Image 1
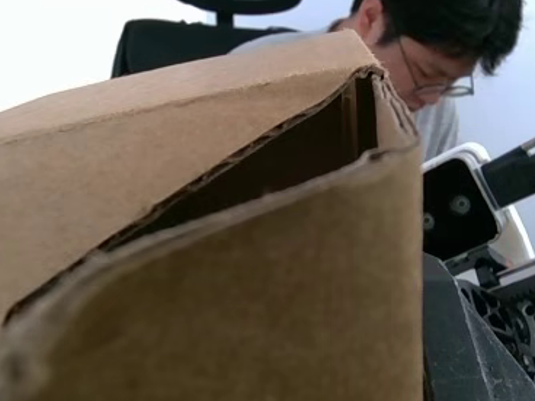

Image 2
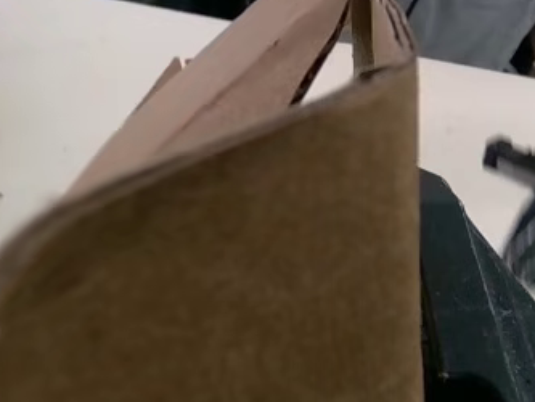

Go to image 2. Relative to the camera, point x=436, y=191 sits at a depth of 3 inches.
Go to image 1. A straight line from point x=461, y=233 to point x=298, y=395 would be 8 inches long.
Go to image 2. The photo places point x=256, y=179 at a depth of 2 inches.
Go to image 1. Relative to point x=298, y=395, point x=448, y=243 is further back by 7 inches.
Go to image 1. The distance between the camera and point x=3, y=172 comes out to 3 inches.
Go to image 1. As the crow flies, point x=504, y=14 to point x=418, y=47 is 5 inches.
